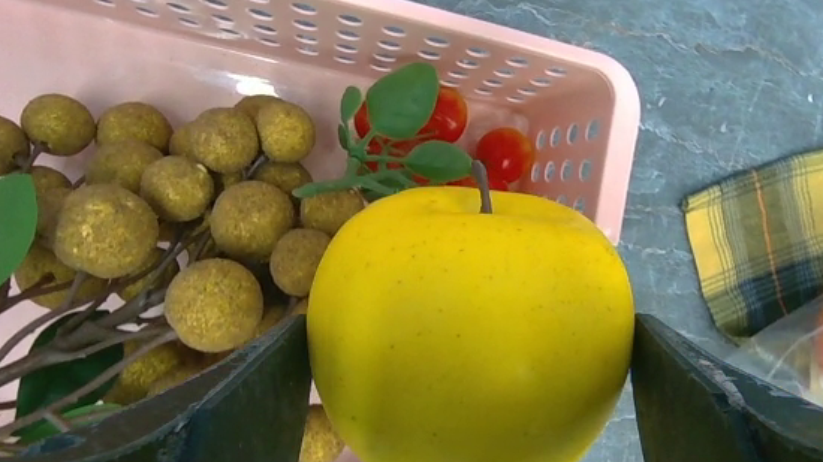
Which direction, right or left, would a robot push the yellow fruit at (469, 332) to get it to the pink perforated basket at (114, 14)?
Left
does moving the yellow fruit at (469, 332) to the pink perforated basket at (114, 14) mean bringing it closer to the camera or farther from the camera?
Farther
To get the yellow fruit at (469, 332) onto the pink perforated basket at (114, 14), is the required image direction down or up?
Up
